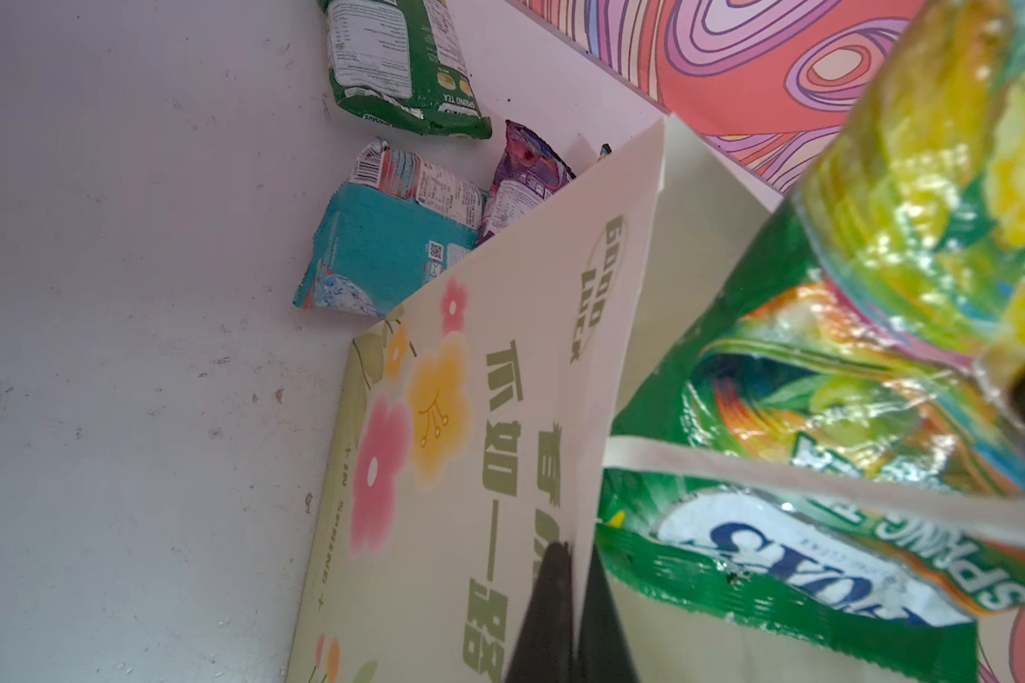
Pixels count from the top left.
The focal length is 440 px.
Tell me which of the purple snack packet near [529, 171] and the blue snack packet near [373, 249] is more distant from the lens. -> purple snack packet
